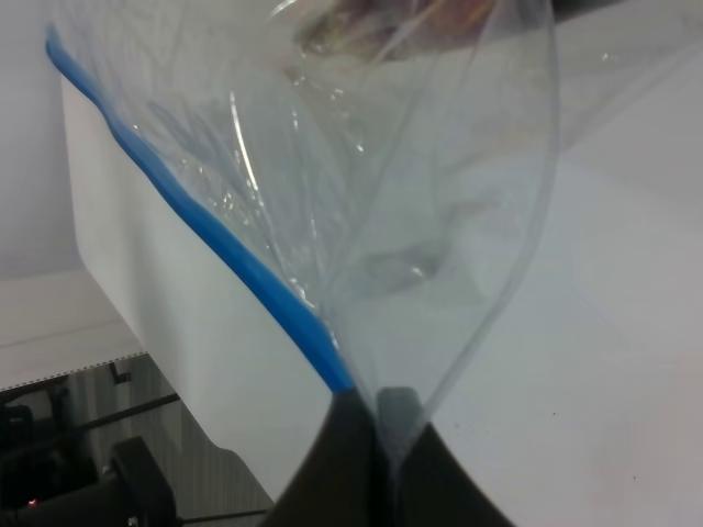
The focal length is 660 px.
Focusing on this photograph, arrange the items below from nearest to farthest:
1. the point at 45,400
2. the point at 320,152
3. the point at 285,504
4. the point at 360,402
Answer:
the point at 285,504 → the point at 360,402 → the point at 320,152 → the point at 45,400

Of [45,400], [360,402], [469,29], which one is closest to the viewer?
[360,402]

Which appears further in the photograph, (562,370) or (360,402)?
(562,370)

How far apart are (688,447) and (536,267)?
73mm

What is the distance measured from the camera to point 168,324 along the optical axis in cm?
56.5

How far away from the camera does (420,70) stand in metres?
0.275

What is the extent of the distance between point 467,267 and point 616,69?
0.097m

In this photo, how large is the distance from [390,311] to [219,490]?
197.2cm

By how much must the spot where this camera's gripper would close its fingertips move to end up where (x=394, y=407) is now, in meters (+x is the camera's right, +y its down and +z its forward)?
(0.003, -0.008, -0.013)

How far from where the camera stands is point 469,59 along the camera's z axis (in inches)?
10.04

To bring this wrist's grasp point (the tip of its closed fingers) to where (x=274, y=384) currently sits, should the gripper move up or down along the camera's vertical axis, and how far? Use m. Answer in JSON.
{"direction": "down", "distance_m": 0.044}

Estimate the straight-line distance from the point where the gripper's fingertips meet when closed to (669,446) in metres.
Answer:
0.128

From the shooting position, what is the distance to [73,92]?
2.214 feet

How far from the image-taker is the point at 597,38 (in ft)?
0.662

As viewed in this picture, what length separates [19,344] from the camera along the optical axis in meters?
1.279

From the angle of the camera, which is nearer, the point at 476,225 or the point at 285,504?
the point at 285,504

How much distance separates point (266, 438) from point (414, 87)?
0.265m

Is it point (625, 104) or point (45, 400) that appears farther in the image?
point (45, 400)

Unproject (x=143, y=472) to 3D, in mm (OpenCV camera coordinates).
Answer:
(-172, 171, 557)

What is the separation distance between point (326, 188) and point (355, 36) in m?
0.074

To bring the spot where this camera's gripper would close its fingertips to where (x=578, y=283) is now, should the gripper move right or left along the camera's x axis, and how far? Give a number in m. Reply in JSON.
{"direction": "right", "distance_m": 0.072}

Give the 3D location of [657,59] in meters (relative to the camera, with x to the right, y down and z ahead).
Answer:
(0.086, -0.058, 0.187)

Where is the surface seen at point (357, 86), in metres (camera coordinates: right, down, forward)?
(0.004, -0.085, 0.309)

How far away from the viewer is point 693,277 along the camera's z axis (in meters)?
0.189

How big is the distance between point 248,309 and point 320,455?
1.130ft

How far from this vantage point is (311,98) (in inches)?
13.30

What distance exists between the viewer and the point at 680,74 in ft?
0.599
